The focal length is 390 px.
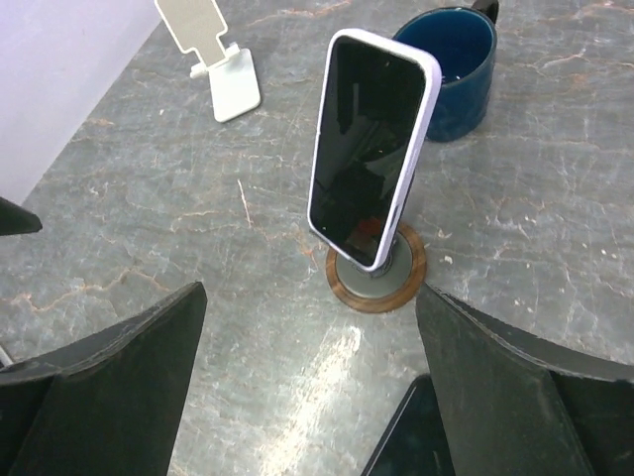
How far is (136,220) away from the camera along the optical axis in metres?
0.495

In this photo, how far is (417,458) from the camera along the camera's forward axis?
0.285 m

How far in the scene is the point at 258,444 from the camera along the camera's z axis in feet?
1.113

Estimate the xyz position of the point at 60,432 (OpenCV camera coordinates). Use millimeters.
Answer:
(-44, 33, 66)

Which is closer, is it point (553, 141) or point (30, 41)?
point (553, 141)

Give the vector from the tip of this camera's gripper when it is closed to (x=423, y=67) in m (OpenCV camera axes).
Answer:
(0.056, -0.107, 0.045)

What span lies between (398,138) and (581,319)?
0.207 m

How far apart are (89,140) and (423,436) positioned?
2.002 feet

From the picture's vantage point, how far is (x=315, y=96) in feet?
1.529

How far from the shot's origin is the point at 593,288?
29.6 centimetres

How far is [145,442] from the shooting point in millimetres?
97

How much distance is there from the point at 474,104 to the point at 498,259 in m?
0.137

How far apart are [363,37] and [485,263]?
21.3cm

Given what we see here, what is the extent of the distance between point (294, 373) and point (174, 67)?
49.2cm

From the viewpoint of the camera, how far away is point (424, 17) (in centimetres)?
34.3

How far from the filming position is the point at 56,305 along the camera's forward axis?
488 mm

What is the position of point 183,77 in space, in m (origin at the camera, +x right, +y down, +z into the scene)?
(-0.195, -0.239, 0.571)

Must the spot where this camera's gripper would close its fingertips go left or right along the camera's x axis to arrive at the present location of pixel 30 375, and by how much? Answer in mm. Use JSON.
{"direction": "left", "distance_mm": 49}

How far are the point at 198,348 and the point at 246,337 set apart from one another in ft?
0.180

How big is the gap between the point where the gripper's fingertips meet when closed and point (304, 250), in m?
0.246

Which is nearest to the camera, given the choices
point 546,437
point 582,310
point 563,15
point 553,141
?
point 546,437

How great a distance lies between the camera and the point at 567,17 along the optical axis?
389 millimetres

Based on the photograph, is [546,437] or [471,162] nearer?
[546,437]

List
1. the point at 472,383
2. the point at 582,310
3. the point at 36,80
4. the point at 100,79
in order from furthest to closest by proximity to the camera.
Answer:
the point at 100,79
the point at 36,80
the point at 582,310
the point at 472,383

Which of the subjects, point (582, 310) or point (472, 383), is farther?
point (582, 310)

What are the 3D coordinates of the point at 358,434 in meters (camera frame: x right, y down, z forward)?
(0.035, 0.160, 0.315)

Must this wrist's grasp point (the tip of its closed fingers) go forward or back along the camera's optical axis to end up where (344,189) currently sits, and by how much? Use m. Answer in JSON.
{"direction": "forward", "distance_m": 0.123}
